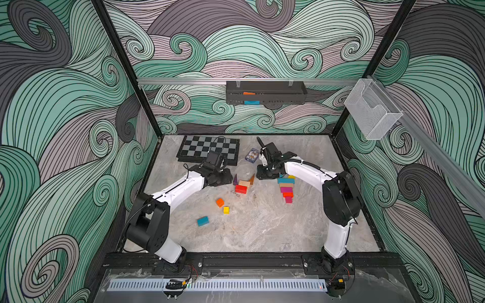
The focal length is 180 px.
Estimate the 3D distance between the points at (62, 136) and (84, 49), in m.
0.337
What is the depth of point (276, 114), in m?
1.168
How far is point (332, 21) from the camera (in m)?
0.781
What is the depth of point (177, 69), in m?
0.943
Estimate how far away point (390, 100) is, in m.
0.780
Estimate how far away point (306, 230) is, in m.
0.842
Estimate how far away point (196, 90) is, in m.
1.034
